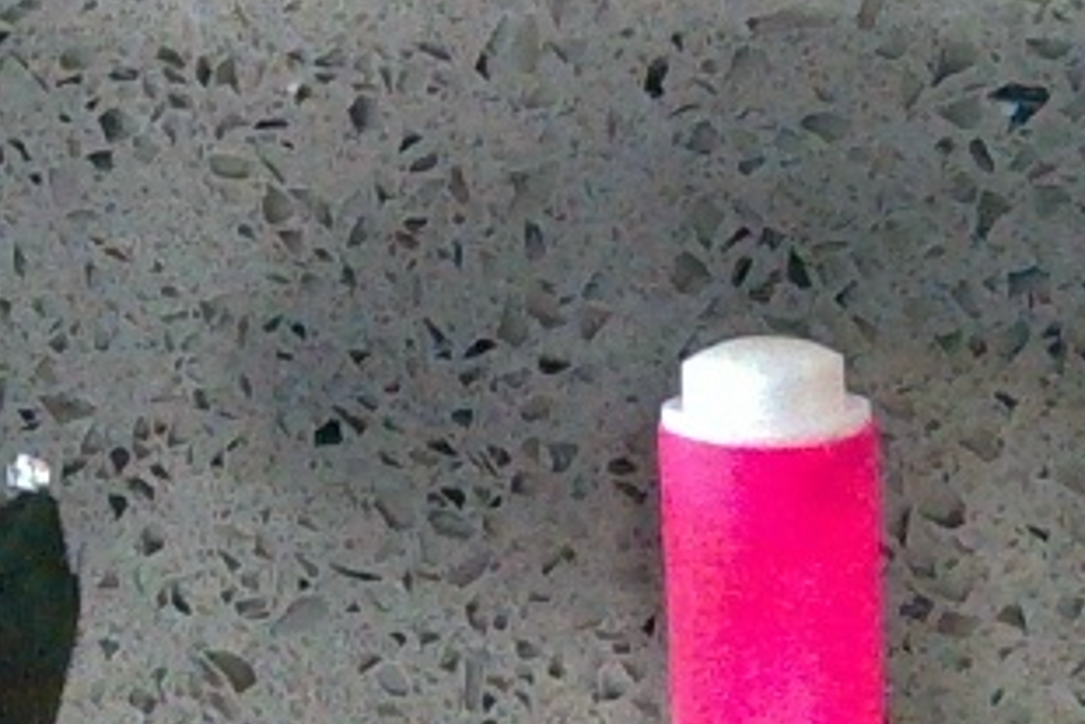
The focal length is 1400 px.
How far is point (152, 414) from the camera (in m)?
0.12
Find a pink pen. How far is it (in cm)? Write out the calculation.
Location: (764, 431)
Edges: (673, 700), (880, 691)
Size in the image = √((880 − 673)² + (700 − 691)²) = 207 px
Actual size ≈ 1.5 cm
Depth = focal length × actual size / size in the image = 1400 × 1.5 / 207 = 10.1 cm
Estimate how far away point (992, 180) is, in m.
0.10
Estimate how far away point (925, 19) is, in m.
0.10
